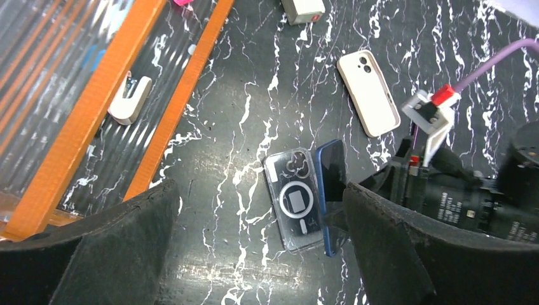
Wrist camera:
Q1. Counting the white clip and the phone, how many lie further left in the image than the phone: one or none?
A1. one

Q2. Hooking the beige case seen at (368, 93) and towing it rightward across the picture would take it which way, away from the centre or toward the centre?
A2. away from the centre

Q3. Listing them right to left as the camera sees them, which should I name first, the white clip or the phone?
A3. the phone

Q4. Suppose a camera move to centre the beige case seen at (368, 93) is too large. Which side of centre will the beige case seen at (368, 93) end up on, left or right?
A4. left

